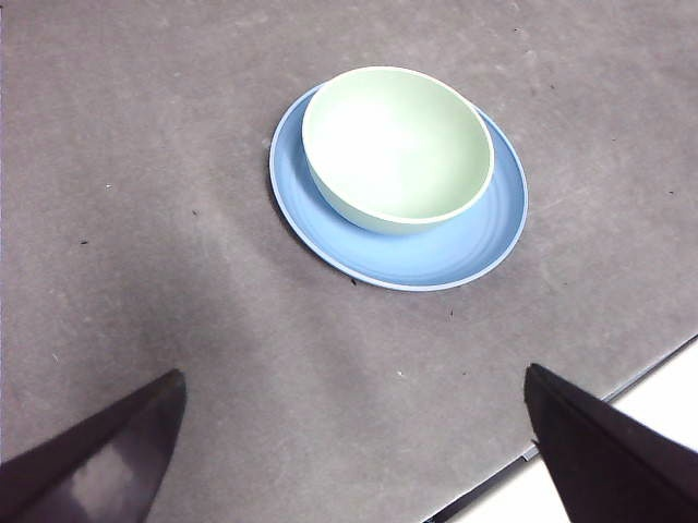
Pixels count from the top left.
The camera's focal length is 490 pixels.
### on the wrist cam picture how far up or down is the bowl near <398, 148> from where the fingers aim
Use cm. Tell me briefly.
Go 1.6 cm up.

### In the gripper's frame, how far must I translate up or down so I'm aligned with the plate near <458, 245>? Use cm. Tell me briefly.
It's 4.9 cm down in the gripper's frame.

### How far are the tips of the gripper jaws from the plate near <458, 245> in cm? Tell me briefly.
About 26.7 cm from the plate near <458, 245>.

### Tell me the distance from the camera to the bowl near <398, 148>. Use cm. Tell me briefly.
Around 40.6 cm.

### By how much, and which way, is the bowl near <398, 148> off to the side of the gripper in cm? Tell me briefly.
For the bowl near <398, 148>: 3.3 cm right.

